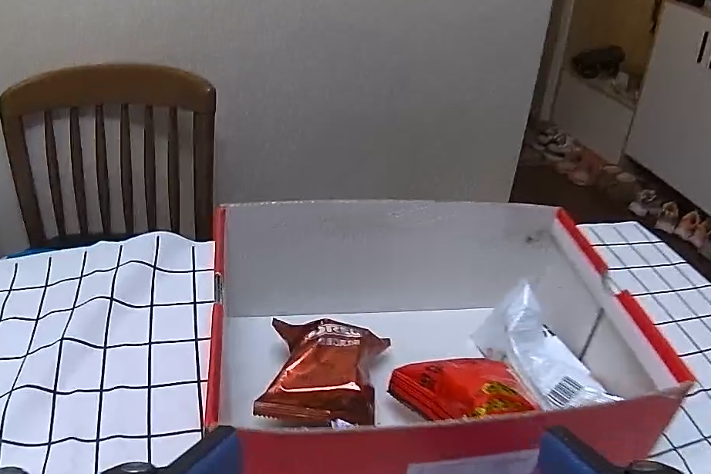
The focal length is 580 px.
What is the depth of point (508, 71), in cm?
123.2
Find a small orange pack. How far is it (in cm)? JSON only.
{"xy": [459, 387], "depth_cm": 34.6}
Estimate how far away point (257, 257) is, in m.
0.42
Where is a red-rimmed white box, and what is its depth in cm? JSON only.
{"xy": [417, 272], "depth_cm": 46.5}
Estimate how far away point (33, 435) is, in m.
0.33
